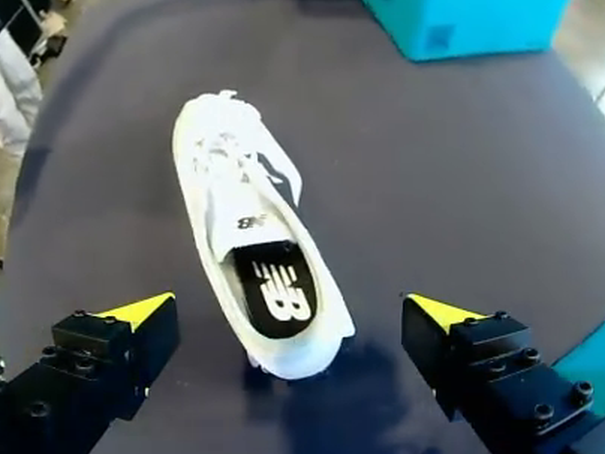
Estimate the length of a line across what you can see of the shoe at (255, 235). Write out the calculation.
Physical span ≈ 7.1 cm
Edges: (200, 256), (300, 219)
Span in the image = √((300 − 200)² + (256 − 219)²) = 107 px
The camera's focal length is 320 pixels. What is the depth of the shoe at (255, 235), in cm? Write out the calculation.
Distance from the camera = focal length × physical span ÷ span in the image = 320 × 7.1 ÷ 107 = 21.2 cm
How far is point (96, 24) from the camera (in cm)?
57.5
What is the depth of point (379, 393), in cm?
22.1
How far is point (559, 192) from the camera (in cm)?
27.8
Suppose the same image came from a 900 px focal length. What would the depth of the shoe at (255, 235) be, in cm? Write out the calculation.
Distance from the camera = focal length × physical span ÷ span in the image = 900 × 7.1 ÷ 107 = 59.7 cm
